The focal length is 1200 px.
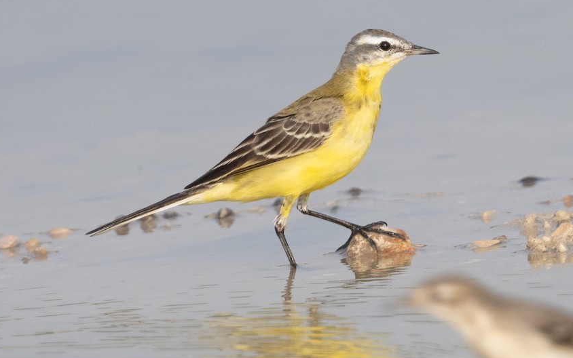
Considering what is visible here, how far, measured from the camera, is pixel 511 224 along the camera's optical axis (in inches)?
391

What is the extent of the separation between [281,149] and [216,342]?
145 inches

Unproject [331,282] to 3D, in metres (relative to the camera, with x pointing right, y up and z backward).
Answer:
(0.33, -0.75, -8.68)

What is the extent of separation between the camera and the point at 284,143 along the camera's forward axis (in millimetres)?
10385

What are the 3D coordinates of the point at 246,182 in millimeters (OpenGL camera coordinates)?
(-354, -27, -10540)

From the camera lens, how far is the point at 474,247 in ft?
30.0

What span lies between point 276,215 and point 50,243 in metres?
2.11

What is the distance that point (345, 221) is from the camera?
10.4 metres

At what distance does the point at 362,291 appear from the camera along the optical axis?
8.03 m

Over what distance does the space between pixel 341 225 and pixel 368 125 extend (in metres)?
0.95

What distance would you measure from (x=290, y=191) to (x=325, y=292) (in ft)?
7.54

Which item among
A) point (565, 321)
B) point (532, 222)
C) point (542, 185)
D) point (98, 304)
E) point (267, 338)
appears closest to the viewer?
point (565, 321)

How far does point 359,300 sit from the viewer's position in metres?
7.71

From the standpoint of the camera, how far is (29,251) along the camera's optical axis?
10874 millimetres

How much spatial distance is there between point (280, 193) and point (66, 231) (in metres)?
2.27

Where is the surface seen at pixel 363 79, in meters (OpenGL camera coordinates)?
(0.70, 0.90, -10.82)

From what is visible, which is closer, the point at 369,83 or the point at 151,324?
the point at 151,324

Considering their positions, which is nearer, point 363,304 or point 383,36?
point 363,304

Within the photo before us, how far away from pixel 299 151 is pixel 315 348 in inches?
150

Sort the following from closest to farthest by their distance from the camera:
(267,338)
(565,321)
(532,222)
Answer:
(565,321), (267,338), (532,222)

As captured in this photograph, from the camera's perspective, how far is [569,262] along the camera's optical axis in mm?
8171

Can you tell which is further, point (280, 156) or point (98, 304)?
point (280, 156)

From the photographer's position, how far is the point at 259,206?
1267 cm
